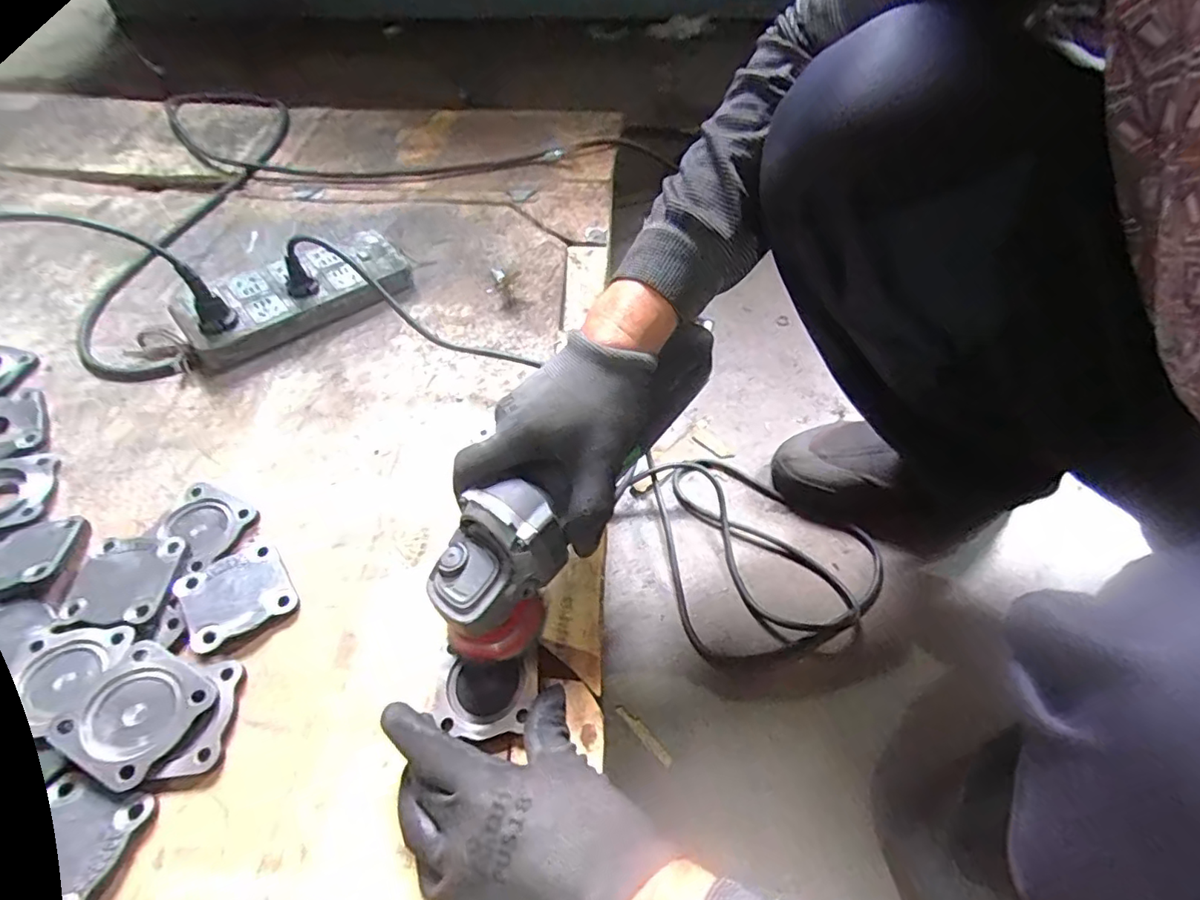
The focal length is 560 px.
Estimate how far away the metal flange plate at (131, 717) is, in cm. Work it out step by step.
Opposite edges: (185, 661), (82, 770)
True span ≈ 9.6 cm
Span in the image = √((185 - 82)² + (770 - 661)²) = 150 px
Depth = focal length · true span / span in the image = 560 · 9.6 / 150 = 35.8 cm
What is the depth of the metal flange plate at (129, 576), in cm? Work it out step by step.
Opposite edges: (60, 623), (185, 542)
True span ≈ 11.0 cm
Span in the image = √((185 - 60)² + (623 - 542)²) = 149 px
Depth = focal length · true span / span in the image = 560 · 11.0 / 149 = 41.3 cm
